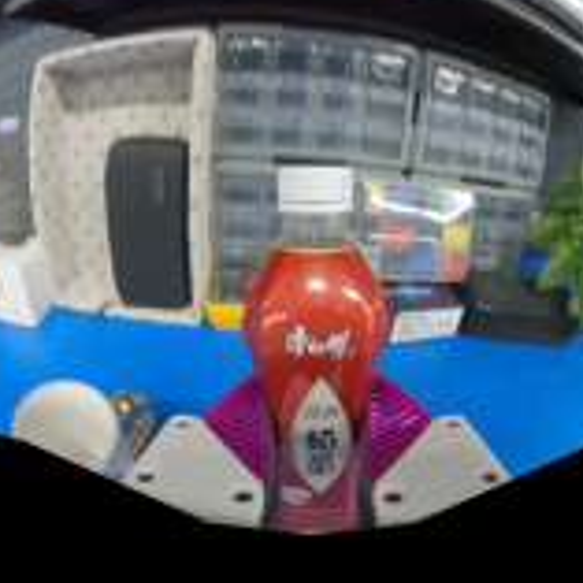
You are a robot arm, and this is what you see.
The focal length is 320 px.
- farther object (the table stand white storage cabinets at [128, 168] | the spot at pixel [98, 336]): The spot at pixel [98, 336]
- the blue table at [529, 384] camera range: 31 cm
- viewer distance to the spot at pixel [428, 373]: 35 cm
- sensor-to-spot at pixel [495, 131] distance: 39 cm
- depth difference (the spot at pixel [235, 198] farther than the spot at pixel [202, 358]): 7 cm
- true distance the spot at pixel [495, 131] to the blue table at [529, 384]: 38 cm
